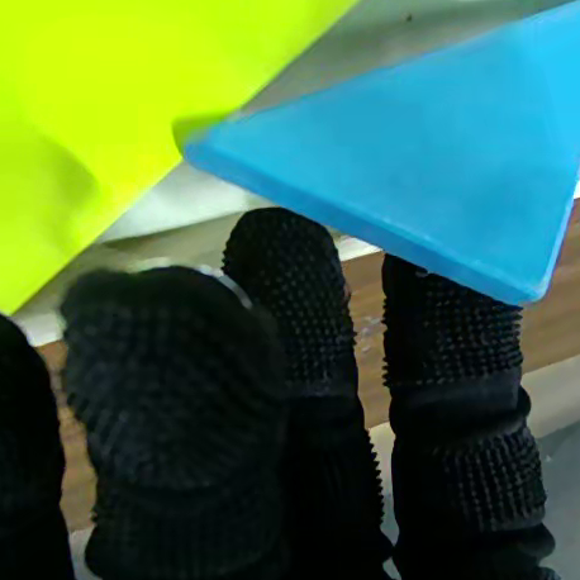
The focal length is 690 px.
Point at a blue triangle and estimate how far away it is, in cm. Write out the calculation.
Pixel: (450, 174)
Endpoints: (406, 61), (486, 294)
Size in pixels = sqrt((486 - 406)^2 + (294 - 61)^2) = 246 px
True size: about 3.2 cm
Depth = focal length * true size / size in pixels = 690 * 3.2 / 246 = 9.0 cm
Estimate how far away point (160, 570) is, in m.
0.078
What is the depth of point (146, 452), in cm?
7.2
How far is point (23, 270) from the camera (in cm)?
9.8
